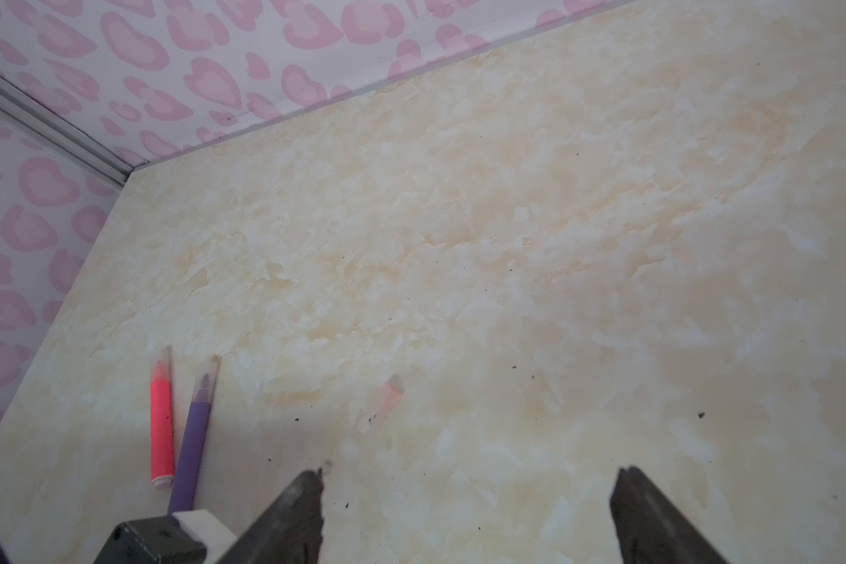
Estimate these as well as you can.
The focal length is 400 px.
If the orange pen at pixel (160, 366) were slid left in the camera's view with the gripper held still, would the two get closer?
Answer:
no
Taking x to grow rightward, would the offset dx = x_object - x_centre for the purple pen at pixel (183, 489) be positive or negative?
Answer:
negative
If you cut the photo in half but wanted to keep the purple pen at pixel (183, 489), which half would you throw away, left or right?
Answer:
right
